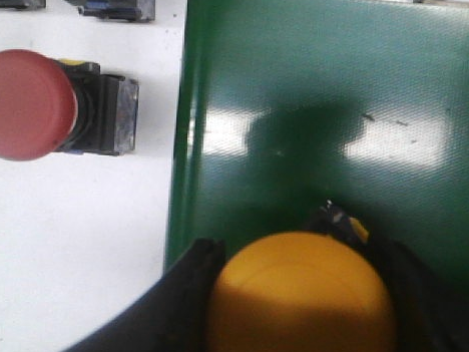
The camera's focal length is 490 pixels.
**Question:** Estimate the distance from the fingertips to the red button near <25, 105>. I need it in metres. Leave out the unit.
**Answer:** 0.115

